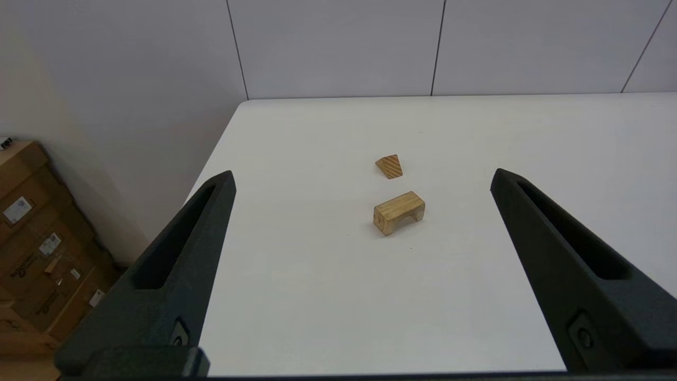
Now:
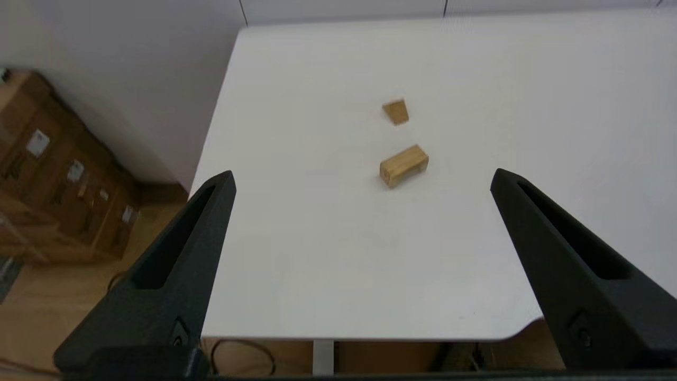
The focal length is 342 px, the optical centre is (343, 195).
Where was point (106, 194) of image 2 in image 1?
[78, 274]
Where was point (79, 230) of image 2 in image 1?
[36, 311]
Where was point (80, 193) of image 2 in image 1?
[49, 269]
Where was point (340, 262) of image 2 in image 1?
[327, 311]
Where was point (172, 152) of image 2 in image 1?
[158, 230]
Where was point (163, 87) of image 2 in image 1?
[160, 159]
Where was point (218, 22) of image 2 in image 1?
[221, 97]
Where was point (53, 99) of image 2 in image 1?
[47, 170]
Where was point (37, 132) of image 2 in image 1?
[20, 199]
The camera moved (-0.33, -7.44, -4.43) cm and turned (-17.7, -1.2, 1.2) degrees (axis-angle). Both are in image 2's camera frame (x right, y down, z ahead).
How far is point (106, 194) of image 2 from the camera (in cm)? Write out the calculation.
In image 1: (78, 274)
Lens distortion: small
Corrected for the turn = (78, 274) rotated by (17.7, 1.2, -1.2) degrees = (96, 172)
Parallax in y = 172 − 194 = -22 px
Pixels from centre = 172 − 195 = -23 px
Depth = (focal length × move down − pixels from centre × move ahead) ÷ parallax = (342 × (-7.44) − (-23) × (-4.43)) ÷ (-22) = (-2544.48 − 101.89) ÷ (-22) = -2646.37 ÷ (-22) = 120.3 cm
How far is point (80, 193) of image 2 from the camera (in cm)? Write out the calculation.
In image 1: (49, 269)
Lens distortion: small
Corrected for the turn = (49, 269) rotated by (17.7, 1.2, -1.2) degrees = (67, 168)
Parallax in y = 168 − 193 = -25 px
Pixels from centre = 168 − 195 = -27 px
Depth = (focal length × move down − pixels from centre × move ahead) ÷ parallax = (342 × (-7.44) − (-27) × (-4.43)) ÷ (-25) = (-2544.48 − 119.61) ÷ (-25) = -2664.09 ÷ (-25) = 106.6 cm
